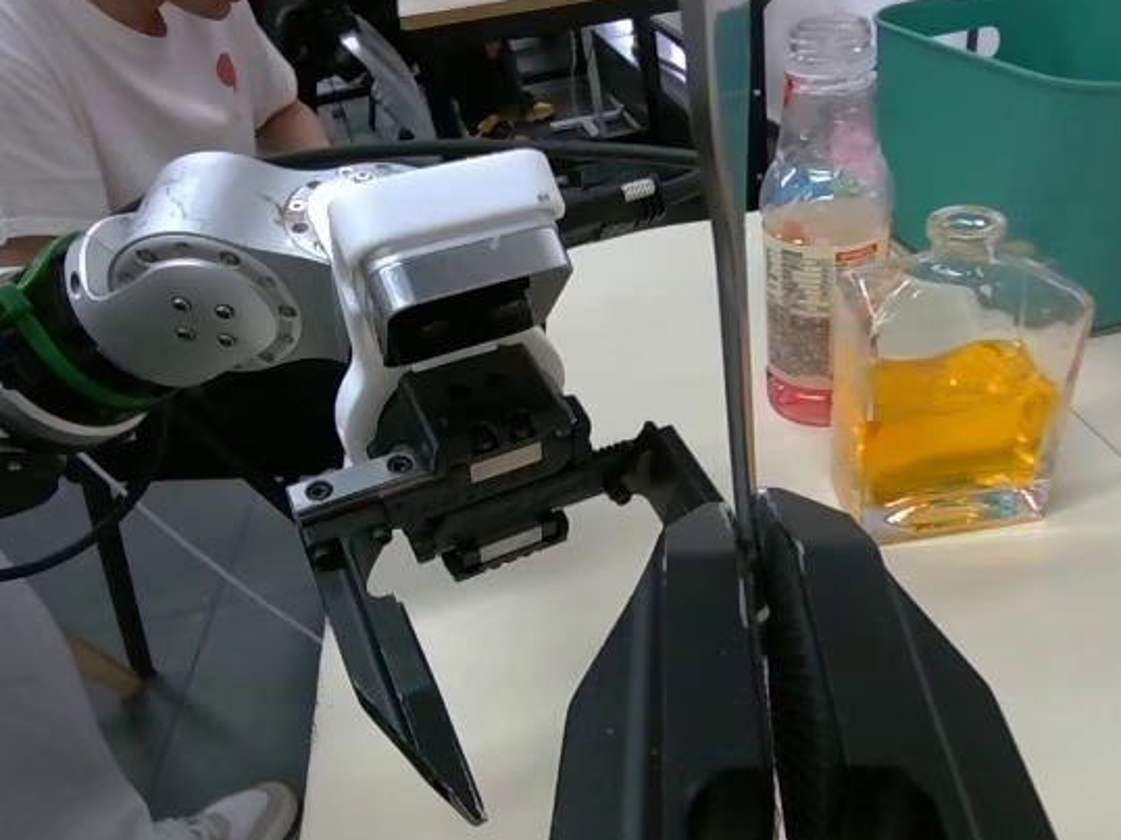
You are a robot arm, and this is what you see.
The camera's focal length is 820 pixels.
> I'd like the distance from the camera to the white shirt. In cm, please. Roughly is fine.
85 centimeters
> Looking at this picture, how long is the square bottle near (x=953, y=380)? In cm, please. Roughly is fine.
14 centimeters
> To grasp the square bottle near (x=953, y=380), what opening width is needed? In cm, please. Roughly is fine.
10 centimeters
> quick check: the square bottle near (x=953, y=380) or the juice bottle near (x=817, y=221) closer to cam?
the square bottle
